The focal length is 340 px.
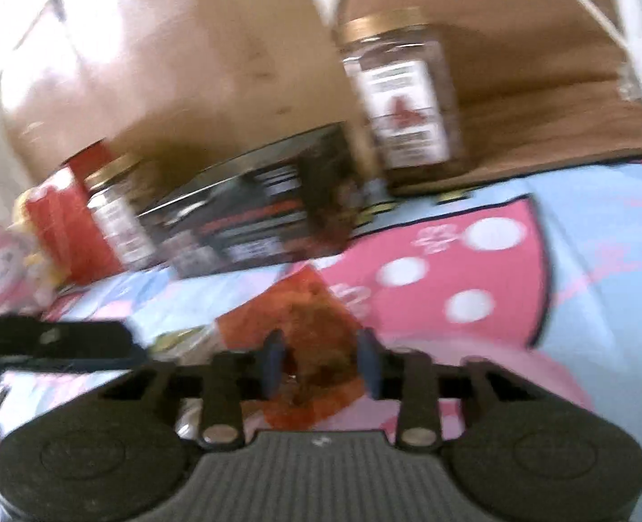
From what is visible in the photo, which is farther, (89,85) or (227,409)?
(89,85)

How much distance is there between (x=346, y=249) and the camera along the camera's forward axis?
0.260 metres

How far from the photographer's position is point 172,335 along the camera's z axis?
25.0cm

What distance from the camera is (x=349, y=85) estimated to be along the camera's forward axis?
1.223 ft

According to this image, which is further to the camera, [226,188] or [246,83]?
[246,83]

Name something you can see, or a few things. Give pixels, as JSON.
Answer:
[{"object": "red packet", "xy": [309, 325]}]

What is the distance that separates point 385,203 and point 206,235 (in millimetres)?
166

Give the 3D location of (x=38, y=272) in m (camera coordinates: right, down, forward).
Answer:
(-0.550, 0.023, 0.479)

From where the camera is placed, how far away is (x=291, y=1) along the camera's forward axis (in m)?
0.314

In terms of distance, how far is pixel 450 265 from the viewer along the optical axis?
0.640ft

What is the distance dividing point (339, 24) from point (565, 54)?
0.910 ft

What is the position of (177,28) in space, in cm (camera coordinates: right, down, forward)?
(-19.7, -31.9, 34.7)

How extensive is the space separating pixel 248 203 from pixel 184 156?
29.0cm

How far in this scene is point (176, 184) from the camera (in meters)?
0.504

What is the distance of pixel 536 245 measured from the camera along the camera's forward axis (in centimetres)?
17.5

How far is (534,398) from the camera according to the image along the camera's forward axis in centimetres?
6.3

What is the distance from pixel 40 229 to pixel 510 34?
0.757 m

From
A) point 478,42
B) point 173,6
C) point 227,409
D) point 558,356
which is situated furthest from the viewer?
point 173,6
